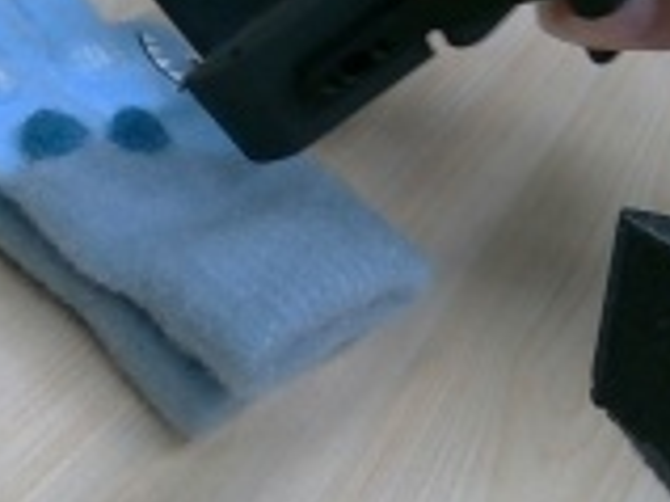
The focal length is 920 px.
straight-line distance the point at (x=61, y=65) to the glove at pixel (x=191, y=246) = 59 mm
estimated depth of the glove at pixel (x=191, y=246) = 174 mm
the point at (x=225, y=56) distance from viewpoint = 157 mm
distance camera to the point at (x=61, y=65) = 198 mm
